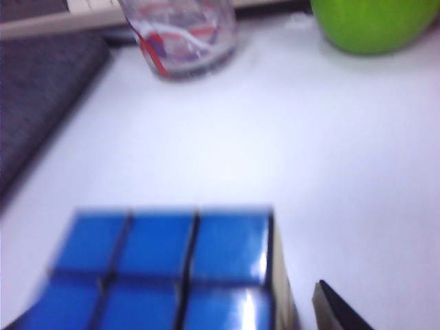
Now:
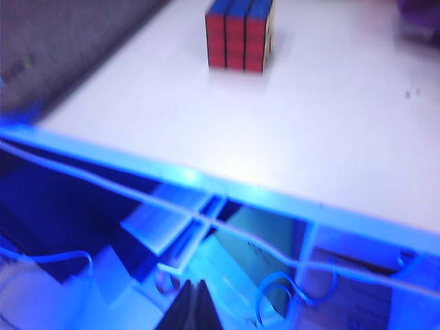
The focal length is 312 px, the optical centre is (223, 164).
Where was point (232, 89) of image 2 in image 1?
out of view
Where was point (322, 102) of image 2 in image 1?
out of view
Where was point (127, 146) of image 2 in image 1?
out of view
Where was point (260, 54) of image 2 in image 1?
out of view
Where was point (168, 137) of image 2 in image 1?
out of view
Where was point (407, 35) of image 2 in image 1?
out of view
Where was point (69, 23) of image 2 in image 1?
out of view
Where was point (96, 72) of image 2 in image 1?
out of view
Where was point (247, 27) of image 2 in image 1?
out of view
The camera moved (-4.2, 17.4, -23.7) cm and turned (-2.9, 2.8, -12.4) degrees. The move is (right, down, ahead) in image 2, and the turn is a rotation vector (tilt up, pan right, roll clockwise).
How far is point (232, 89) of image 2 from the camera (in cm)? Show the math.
In image 1: out of view, so can't triangulate
Depth by eye ≈ 30.9 cm
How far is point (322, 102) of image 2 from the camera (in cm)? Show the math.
In image 1: out of view, so can't triangulate
Depth by eye ≈ 29.3 cm
